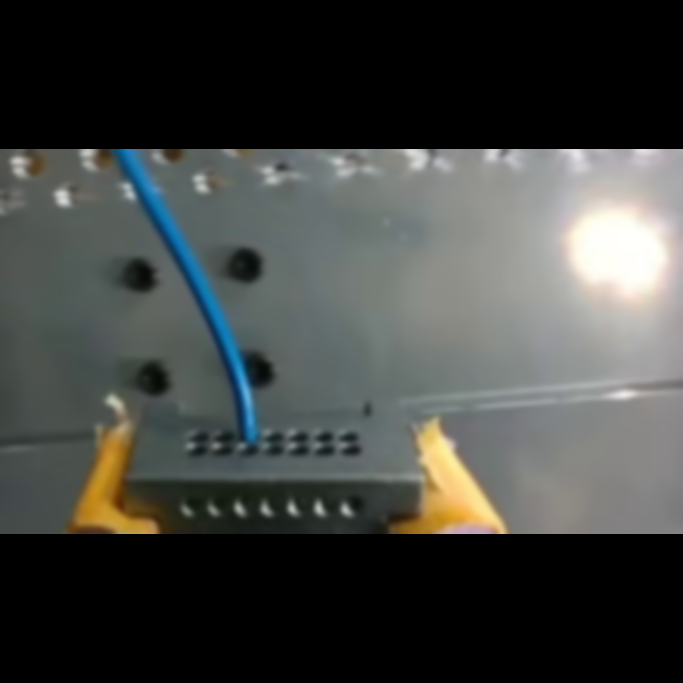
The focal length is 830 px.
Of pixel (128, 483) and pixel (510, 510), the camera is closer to pixel (128, 483).
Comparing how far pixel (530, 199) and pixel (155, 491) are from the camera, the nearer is pixel (155, 491).
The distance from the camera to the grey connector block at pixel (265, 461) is 4.9 inches.
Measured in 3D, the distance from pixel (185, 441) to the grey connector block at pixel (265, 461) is 0.6 inches.
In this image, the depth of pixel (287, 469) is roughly 4.8 inches.
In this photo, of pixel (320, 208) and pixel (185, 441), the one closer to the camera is pixel (185, 441).
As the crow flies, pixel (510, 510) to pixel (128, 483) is 6.0 inches.
